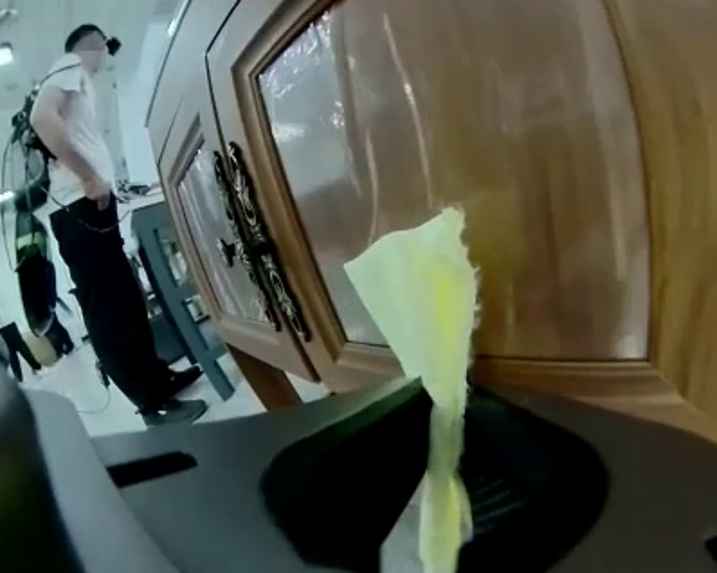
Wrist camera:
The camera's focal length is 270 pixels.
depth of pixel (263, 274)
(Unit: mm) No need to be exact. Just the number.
202

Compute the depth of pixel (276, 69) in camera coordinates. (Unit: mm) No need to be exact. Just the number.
124

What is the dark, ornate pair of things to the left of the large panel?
Decorative door handles

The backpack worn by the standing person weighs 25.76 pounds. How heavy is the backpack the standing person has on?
The backpack weighs 25.76 pounds.

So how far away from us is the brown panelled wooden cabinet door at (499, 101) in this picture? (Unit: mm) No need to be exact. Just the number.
64

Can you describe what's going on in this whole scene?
A pale yellow-green, rough-edged piece of thin material stands up in front of a brown cabinet, with the dark gripper below it. In the background on the left, a person in a white top and dark trousers stands in a bright room, wearing a backpack and something on their head.

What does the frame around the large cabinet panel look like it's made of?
Wood

